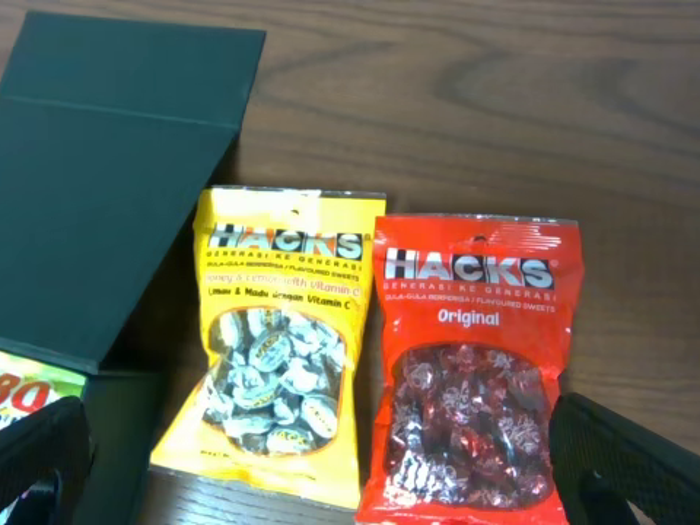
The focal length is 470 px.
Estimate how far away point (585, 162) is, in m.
0.281
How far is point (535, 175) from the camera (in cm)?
28.4
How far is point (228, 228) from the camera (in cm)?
28.0
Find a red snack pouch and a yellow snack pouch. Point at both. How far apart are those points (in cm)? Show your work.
Red snack pouch: pixel (477, 271), depth ≈ 25.3 cm
Yellow snack pouch: pixel (263, 428), depth ≈ 24.8 cm
Gap in the image plane ≈ 14.1 cm
Depth gap = 25.3 − 24.8 = 0.5 cm
Straight-line distance = √(gap in the image plane² + depth gap²) = √(14.1² + 0.5²) = 14.1 cm
